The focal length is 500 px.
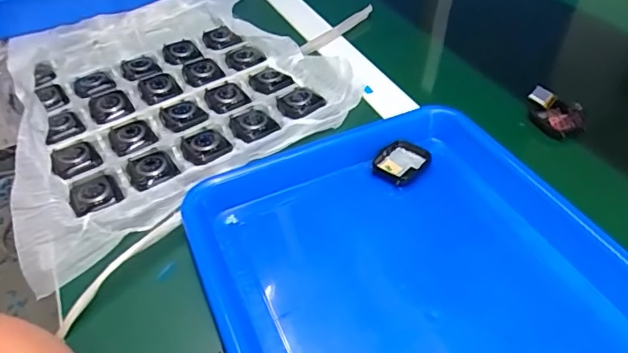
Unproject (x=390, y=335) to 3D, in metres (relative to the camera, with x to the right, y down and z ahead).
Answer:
(0.047, 0.099, 0.314)

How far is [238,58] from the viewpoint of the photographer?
54.2cm

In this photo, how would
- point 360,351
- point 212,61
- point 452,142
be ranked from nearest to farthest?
point 360,351 < point 452,142 < point 212,61

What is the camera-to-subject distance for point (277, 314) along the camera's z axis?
329mm

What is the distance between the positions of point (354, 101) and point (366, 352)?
9.75 inches

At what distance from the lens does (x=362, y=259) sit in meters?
0.35

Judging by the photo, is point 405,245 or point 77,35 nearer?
point 405,245

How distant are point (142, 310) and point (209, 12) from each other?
0.41 metres

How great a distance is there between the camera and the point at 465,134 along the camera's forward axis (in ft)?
1.35

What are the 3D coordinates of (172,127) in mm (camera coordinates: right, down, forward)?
(-133, -46, 469)

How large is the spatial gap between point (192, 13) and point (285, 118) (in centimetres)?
26.3

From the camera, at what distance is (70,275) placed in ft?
1.18

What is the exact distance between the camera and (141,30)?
60.7 centimetres

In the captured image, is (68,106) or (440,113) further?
(68,106)

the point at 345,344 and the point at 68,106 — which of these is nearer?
the point at 345,344

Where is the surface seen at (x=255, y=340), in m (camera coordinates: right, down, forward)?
(-0.036, 0.103, 0.318)

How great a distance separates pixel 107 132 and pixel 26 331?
0.741 feet

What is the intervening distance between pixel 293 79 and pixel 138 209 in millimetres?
201

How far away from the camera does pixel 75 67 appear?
0.56 meters

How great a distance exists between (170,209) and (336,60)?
22.2 centimetres

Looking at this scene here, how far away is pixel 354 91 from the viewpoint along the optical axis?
488mm

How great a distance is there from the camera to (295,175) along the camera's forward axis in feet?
1.33

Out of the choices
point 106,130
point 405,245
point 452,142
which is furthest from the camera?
point 106,130
